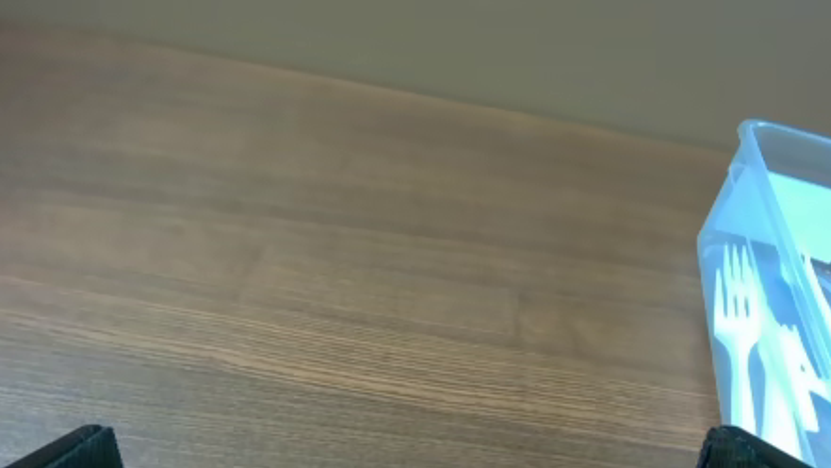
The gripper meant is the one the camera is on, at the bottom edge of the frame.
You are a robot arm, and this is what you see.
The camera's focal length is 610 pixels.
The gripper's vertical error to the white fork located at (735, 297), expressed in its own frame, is 0.127 metres down.
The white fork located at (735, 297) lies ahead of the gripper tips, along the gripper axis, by 0.254 metres.
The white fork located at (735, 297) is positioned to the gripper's right.
